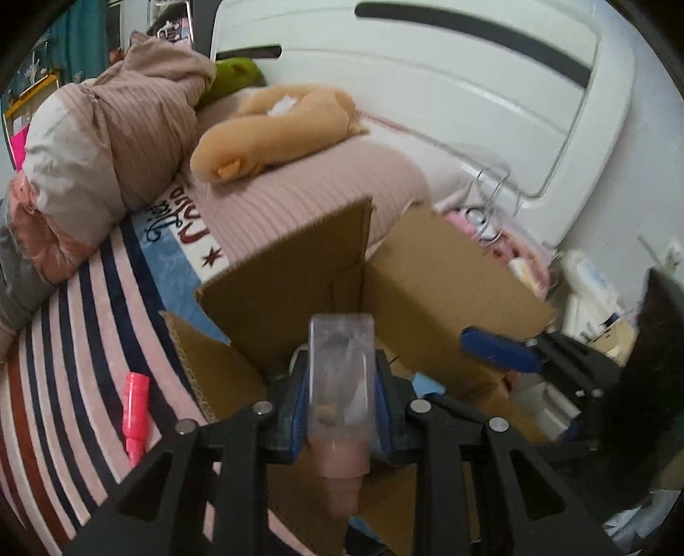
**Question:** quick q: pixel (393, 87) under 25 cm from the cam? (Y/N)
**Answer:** N

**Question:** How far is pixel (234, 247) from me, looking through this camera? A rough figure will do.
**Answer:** It's 34 cm away.

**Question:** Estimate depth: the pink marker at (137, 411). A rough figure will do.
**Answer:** 21 cm from the camera.

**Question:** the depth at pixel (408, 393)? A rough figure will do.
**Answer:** It's roughly 8 cm from the lens.

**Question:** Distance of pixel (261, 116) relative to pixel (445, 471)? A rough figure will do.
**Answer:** They're about 47 cm apart.

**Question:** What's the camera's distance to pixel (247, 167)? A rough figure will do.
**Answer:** The depth is 35 cm.

